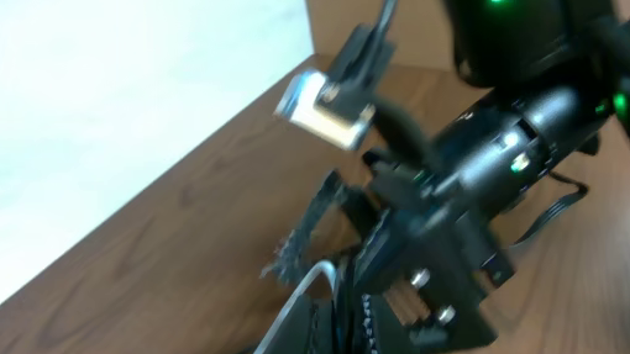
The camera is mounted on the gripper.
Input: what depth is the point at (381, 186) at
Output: about 19.5cm
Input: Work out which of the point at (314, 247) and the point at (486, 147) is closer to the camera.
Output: the point at (486, 147)
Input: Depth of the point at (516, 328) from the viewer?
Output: about 40.4cm
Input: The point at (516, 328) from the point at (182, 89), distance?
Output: about 60.5cm
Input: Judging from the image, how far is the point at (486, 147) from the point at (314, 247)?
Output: about 35.9cm
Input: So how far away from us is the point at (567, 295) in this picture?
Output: about 42.4cm
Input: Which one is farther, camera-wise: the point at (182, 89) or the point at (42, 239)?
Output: the point at (182, 89)
